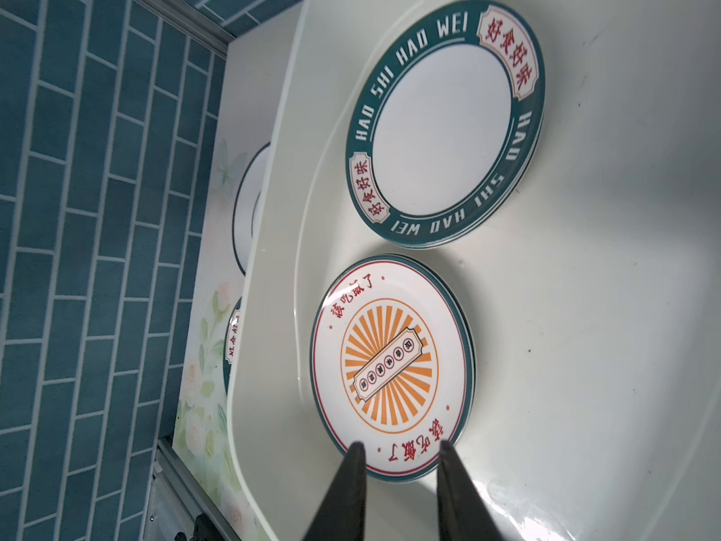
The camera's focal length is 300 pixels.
Farther one, pixel x=520, y=194 or pixel x=61, y=347? Tell me briefly.
Pixel x=61, y=347 is the more distant one.
What depth would a depth sensor at the camera report for pixel x=45, y=58? Round it. Tell me briefly.
49 centimetres, roughly.
Between pixel x=561, y=153 and pixel x=424, y=492, what's closest to the camera? Tell me briefly.
The closer one is pixel x=561, y=153.
So which is further, pixel x=394, y=322 or pixel x=60, y=516? Tell me briefly.
It would be pixel x=60, y=516.
